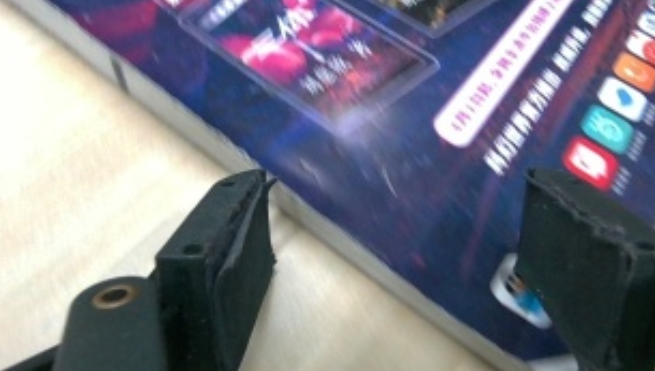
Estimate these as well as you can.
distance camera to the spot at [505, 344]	9.5 centimetres
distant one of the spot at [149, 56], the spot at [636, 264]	The spot at [149, 56]
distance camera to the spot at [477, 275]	10.1 centimetres
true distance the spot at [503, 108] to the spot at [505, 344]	6.4 centimetres
